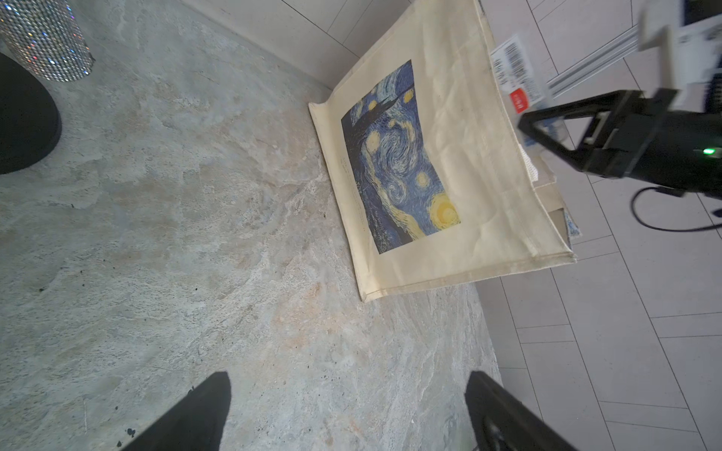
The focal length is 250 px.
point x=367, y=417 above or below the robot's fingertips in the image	below
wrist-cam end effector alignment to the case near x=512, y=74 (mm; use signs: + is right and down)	+196, -115
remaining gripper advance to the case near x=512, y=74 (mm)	291
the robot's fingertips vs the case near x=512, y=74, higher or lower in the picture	lower
